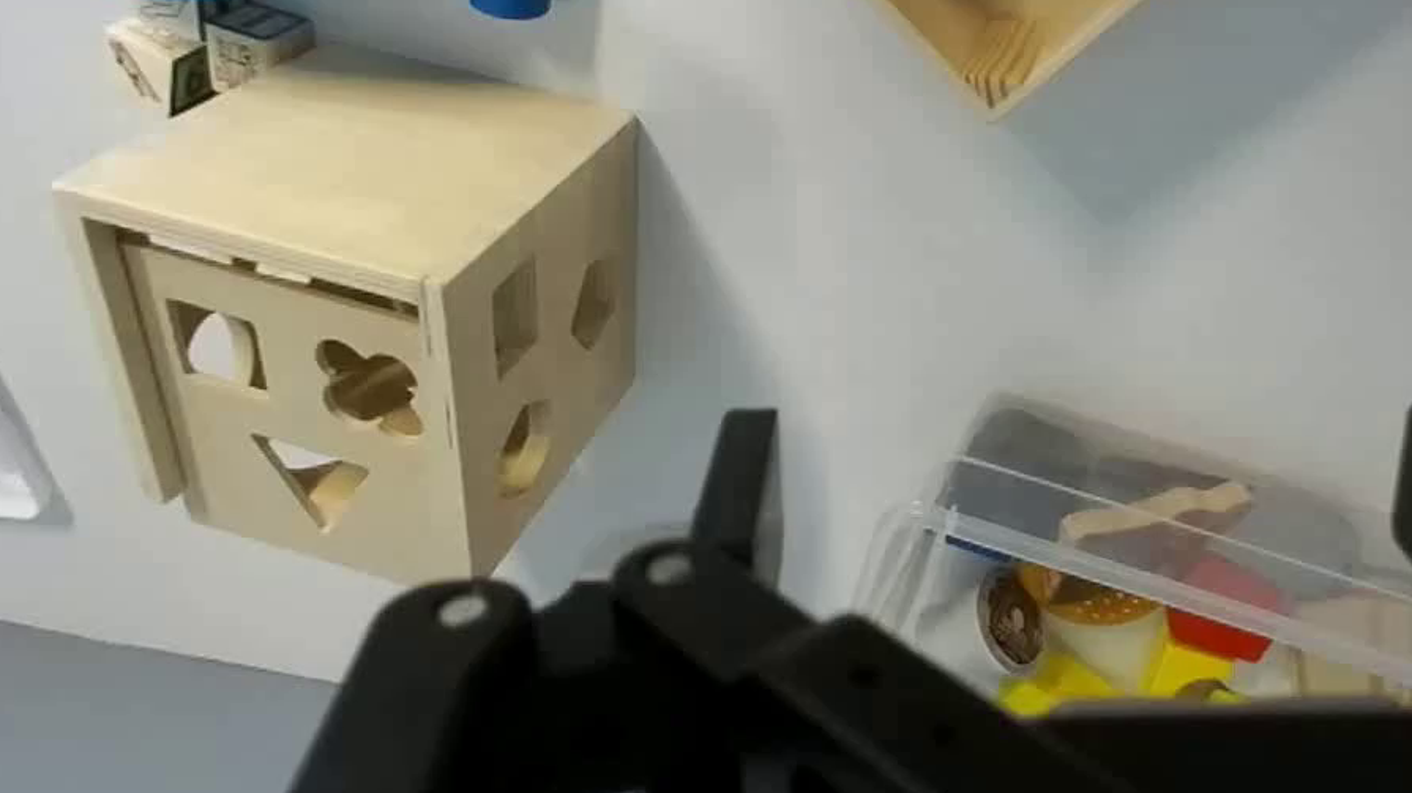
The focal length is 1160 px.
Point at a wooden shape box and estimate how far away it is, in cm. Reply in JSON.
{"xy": [371, 221], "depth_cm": 37.6}
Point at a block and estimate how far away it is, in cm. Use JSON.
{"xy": [160, 59], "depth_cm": 47.6}
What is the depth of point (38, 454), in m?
0.70
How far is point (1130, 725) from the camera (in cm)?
9.4
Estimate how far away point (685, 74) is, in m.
0.45
